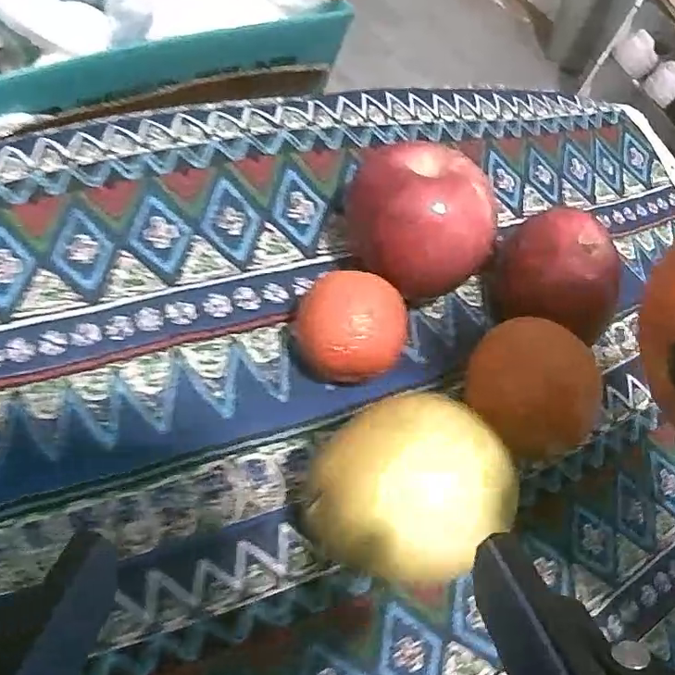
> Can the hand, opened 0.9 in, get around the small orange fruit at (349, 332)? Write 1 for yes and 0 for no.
0
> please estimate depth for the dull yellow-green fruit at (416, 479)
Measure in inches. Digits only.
6.8
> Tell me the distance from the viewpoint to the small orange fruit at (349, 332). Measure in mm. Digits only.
218
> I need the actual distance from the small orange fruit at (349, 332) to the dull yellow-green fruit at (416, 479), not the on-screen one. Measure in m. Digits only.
0.069
